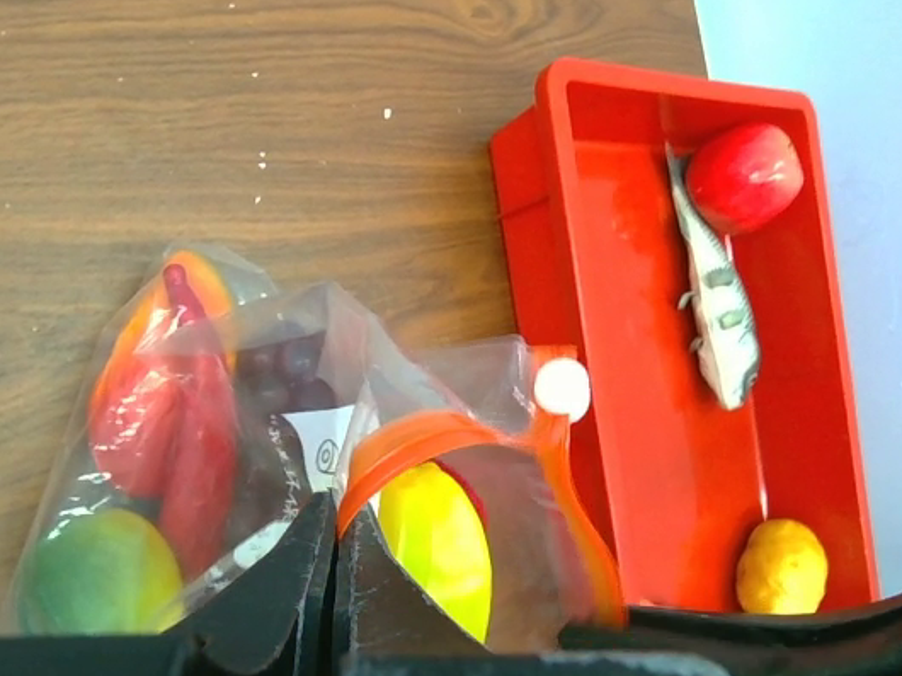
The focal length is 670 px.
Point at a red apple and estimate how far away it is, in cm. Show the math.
Position in the image: (744, 174)
Edge pixels: (723, 134), (767, 221)
Size in the image = sqrt((767 - 723)^2 + (221 - 134)^2) = 97 px
Physical size ≈ 7.4 cm
Distance from the camera = focal length * physical size / size in the image = 670 * 7.4 / 97 = 51.1 cm
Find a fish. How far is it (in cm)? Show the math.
Position in the image: (725, 344)
Edge pixels: (670, 146), (742, 405)
Size in the image = sqrt((742 - 670)^2 + (405 - 146)^2) = 269 px
Physical size ≈ 21.3 cm
Distance from the camera = focal length * physical size / size in the image = 670 * 21.3 / 269 = 53.1 cm
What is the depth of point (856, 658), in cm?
17.1
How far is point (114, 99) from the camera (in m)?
0.331
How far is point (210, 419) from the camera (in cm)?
33.7
